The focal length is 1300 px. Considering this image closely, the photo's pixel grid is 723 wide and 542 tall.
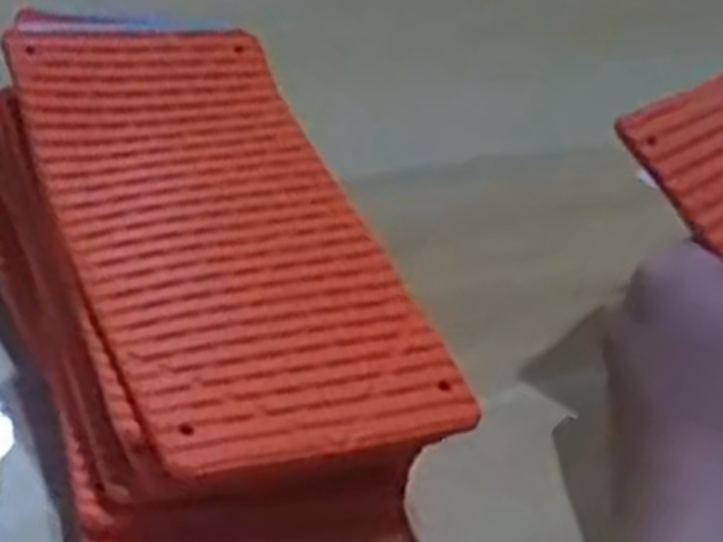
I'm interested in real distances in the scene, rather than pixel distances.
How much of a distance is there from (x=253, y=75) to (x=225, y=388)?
0.157m

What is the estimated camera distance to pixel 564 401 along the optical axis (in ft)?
1.583

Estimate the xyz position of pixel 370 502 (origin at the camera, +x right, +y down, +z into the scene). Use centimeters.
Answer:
(0.2, 7.0, 39.7)

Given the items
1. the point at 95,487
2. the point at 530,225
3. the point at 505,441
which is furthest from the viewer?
the point at 530,225

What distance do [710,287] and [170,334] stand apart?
0.569 feet

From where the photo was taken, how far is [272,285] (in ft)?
1.318

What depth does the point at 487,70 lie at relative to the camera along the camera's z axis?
2.646 ft

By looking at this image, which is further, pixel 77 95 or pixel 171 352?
pixel 77 95

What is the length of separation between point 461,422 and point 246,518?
6.9 cm

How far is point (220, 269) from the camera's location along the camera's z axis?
404 millimetres

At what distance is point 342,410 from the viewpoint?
373 millimetres

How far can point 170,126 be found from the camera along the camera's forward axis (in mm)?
453

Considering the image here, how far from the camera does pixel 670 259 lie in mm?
442

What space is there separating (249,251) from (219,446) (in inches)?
3.20

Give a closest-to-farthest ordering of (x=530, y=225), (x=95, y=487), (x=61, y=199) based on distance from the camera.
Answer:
(x=95, y=487)
(x=61, y=199)
(x=530, y=225)

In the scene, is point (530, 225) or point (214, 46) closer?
point (214, 46)

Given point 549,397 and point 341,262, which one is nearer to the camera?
point 341,262

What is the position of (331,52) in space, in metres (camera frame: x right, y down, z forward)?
(-0.020, -0.143, 0.855)

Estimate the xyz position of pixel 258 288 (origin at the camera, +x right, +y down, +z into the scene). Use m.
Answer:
(-0.032, 0.006, 0.399)

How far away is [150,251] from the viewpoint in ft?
1.332

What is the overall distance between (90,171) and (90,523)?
121mm

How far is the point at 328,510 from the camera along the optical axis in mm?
393

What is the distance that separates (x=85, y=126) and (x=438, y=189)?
195 mm
